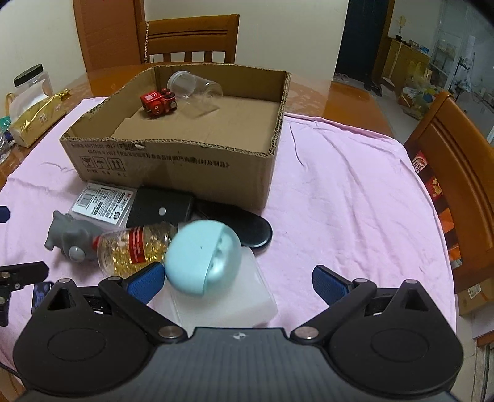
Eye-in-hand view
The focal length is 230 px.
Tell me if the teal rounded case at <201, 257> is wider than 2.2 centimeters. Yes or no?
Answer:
Yes
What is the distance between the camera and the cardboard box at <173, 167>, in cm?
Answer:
Looks like 20.4 centimeters.
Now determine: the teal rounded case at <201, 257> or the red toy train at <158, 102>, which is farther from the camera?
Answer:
That's the red toy train.
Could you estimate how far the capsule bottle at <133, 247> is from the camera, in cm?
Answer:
About 16.2 centimeters from the camera.
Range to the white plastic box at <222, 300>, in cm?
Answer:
Somewhere near 14.6 centimeters.
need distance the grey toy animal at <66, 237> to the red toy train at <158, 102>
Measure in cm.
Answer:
24.1 centimeters
